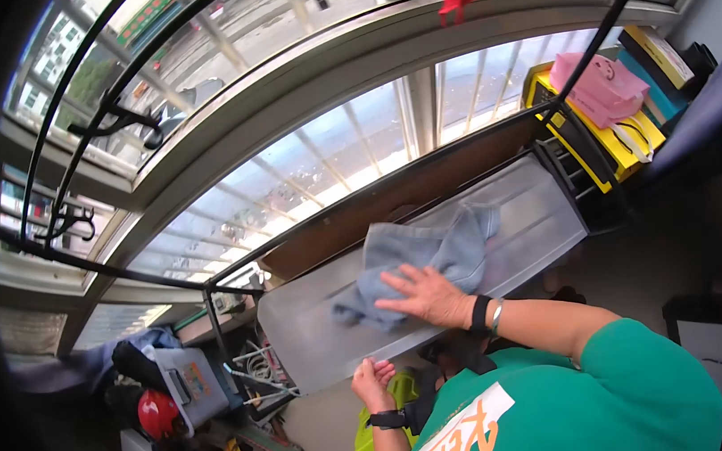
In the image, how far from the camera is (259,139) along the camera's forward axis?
0.371 meters

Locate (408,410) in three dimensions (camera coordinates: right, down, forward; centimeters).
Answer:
(7.1, 32.8, 40.2)

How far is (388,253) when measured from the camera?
0.540 meters

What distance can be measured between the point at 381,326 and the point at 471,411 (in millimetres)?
289

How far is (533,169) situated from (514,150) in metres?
0.082

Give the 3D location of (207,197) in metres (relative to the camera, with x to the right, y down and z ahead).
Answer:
(-0.379, -0.068, 0.595)

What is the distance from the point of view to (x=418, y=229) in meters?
0.545

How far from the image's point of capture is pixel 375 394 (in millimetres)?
429

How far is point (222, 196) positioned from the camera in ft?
2.002

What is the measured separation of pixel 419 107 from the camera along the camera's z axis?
20.51 inches

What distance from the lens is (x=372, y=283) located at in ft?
1.536

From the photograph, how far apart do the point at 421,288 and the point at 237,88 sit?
39.8 cm

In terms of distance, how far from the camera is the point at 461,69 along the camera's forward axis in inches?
50.97

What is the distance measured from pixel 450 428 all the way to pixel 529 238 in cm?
47.7

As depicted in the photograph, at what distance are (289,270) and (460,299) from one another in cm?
46.2

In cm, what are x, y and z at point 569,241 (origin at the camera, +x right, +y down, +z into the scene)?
(43.3, 3.4, 45.5)

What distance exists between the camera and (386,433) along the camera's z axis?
36.7 centimetres
